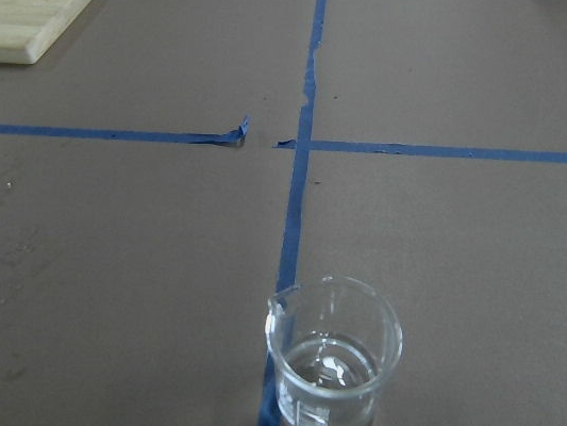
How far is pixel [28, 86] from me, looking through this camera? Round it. 15in
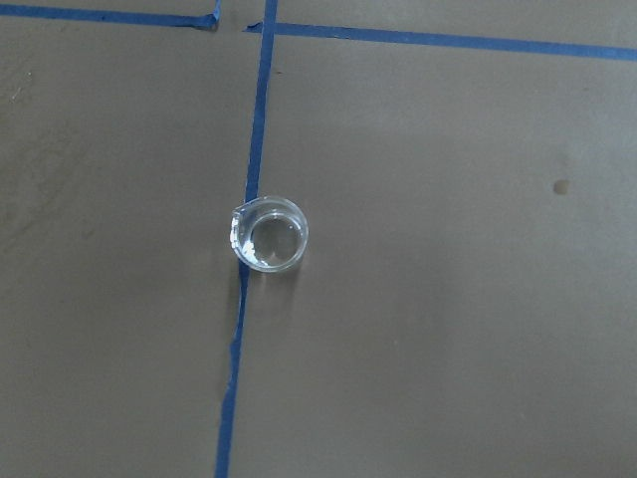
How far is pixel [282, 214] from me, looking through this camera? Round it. 14in
